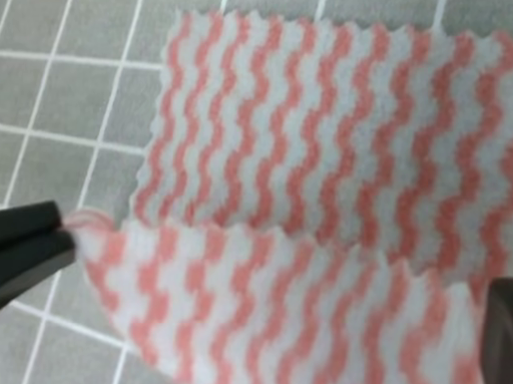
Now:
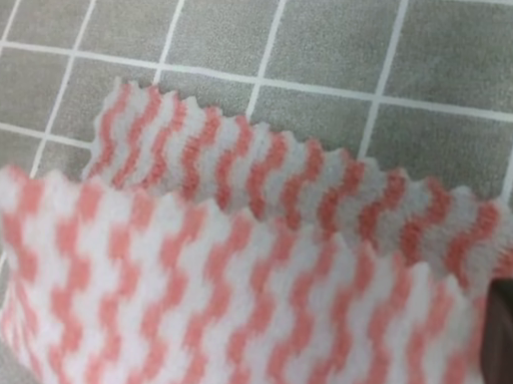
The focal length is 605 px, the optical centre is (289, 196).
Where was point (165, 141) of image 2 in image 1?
[237, 51]
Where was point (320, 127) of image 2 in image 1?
[390, 19]
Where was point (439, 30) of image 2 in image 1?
out of view
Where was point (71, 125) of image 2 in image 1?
[145, 50]
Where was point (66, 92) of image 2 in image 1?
[138, 21]
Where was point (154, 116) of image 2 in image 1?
[225, 30]
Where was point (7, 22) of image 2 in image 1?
out of view
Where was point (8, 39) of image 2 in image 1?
out of view
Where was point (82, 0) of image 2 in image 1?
out of view
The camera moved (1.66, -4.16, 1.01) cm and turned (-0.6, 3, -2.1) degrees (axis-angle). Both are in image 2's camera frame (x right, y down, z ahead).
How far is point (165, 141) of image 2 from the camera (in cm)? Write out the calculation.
Match in image 1: (237, 51)
Lens distortion: small
Without the rotation = (237, 51) rotated by (0.6, -3, 2.1) degrees = (210, 41)
Parallax in y = 41 - 141 = -100 px
Pixels from centre = 41 - 196 = -155 px
Depth = (focal length × move down - pixels from centre × move ahead) / parallax = (605 × (-4.16) - (-155) × 1.01) / (-100) = (-2516.8 - (-156.55)) / (-100) = -2360.25 / (-100) = 23.6 cm
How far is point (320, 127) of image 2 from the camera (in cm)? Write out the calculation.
Match in image 1: (390, 19)
Lens distortion: small
Without the rotation = (390, 19) rotated by (0.6, -3, 2.1) degrees = (364, 17)
Parallax in y = 17 - 127 = -110 px
Pixels from centre = 17 - 196 = -179 px
Depth = (focal length × move down - pixels from centre × move ahead) / parallax = (605 × (-4.16) - (-179) × 1.01) / (-110) = (-2516.8 - (-180.79)) / (-110) = -2336.01 / (-110) = 21.2 cm
